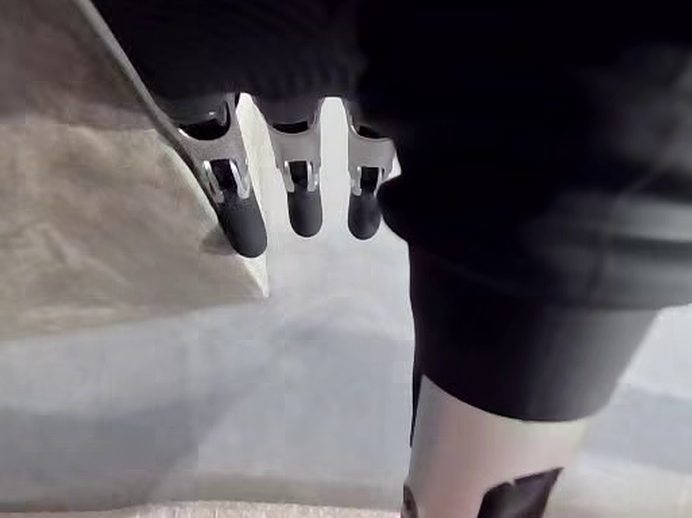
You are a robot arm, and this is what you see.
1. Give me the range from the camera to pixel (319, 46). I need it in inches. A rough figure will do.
3 inches
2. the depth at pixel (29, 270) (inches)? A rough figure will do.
5 inches
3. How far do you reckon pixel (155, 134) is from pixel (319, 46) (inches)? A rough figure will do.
2 inches
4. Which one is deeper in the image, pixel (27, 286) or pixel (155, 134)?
pixel (27, 286)
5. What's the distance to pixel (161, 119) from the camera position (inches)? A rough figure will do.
4 inches
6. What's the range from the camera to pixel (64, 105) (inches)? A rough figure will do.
4 inches
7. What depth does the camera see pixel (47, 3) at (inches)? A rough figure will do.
3 inches
